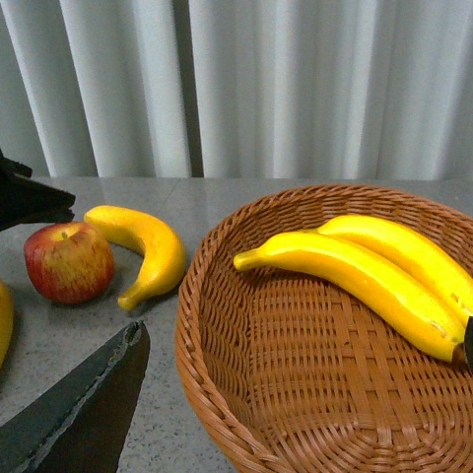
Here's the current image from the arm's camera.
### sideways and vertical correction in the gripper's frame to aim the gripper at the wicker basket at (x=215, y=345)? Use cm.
4.0 to the left; 12.0 down

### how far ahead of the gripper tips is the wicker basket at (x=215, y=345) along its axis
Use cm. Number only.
11.4

